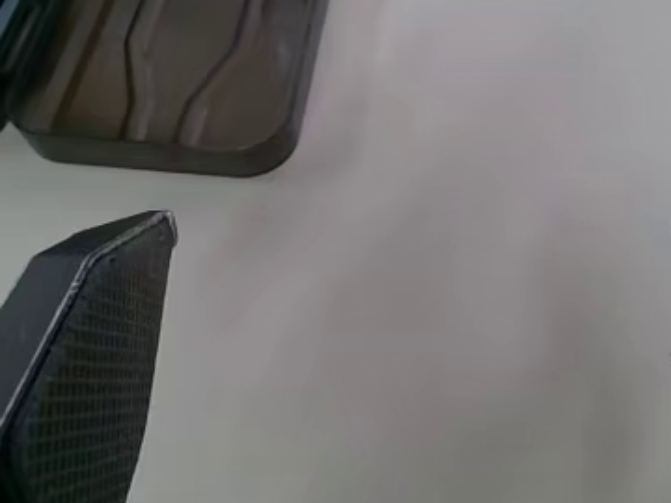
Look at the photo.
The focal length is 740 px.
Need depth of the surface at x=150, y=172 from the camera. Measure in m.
0.196 metres
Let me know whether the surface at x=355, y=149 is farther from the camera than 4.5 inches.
yes
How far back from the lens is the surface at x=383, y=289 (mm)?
167 millimetres
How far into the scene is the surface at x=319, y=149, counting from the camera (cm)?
19.3 centimetres
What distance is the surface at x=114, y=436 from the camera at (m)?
0.078 metres
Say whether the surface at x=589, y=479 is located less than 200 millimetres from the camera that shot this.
yes
